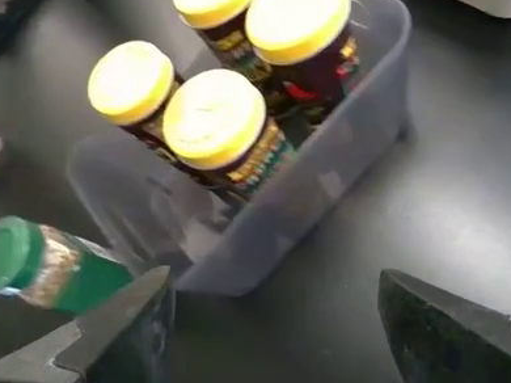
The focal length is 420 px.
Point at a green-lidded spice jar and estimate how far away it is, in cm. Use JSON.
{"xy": [39, 264], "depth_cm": 24.2}
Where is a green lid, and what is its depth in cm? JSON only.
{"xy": [11, 244], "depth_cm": 24.1}
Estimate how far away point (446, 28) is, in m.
0.284
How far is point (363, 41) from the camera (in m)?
0.244
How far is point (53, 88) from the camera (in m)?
0.480
